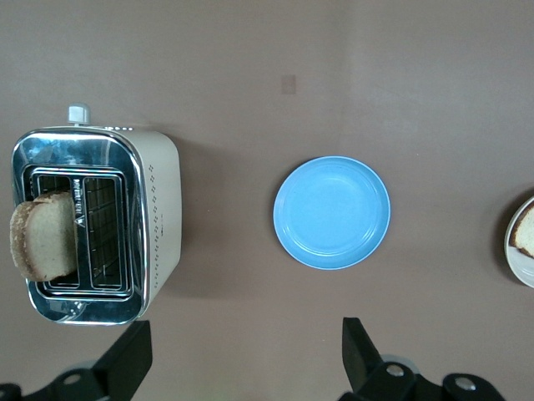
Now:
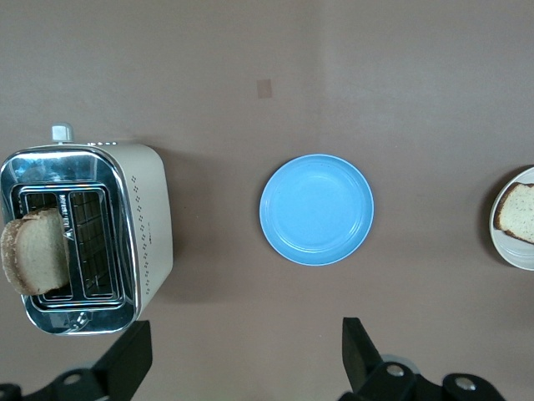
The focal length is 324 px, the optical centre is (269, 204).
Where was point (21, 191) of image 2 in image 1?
[33, 172]
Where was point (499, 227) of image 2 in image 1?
[514, 244]
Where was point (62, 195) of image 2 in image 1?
[76, 180]
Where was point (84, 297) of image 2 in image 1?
[91, 287]
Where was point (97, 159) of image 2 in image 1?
[115, 145]
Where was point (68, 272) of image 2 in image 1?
[77, 260]
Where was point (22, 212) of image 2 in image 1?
[33, 194]
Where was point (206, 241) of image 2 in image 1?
[215, 236]
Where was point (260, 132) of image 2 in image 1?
[280, 129]
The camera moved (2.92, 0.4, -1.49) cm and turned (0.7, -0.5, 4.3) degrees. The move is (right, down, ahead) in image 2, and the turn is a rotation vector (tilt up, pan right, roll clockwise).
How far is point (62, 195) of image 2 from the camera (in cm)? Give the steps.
Match in image 1: (76, 180)
Lens distortion: small
Without the rotation = (76, 180) rotated by (-0.7, 0.5, -4.3) degrees = (79, 198)
Parallax in x = 79 − 62 = 17 px
Pixels from centre = 79 − 269 = -190 px
Depth = (focal length × move right − pixels from centre × move ahead) / parallax = (324 × 2.92 − (-190) × (-1.49)) / 17 = (946.08 − 283.1) / 17 = 662.98 / 17 = 39.0 cm
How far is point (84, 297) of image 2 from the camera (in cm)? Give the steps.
Match in image 1: (91, 287)
Lens distortion: small
Without the rotation = (91, 287) rotated by (-0.7, 0.5, -4.3) degrees = (101, 304)
Parallax in x = 101 − 84 = 17 px
Pixels from centre = 101 − 269 = -168 px
Depth = (focal length × move right − pixels from centre × move ahead) / parallax = (324 × 2.92 − (-168) × (-1.49)) / 17 = (946.08 − 250.32) / 17 = 695.76 / 17 = 40.9 cm
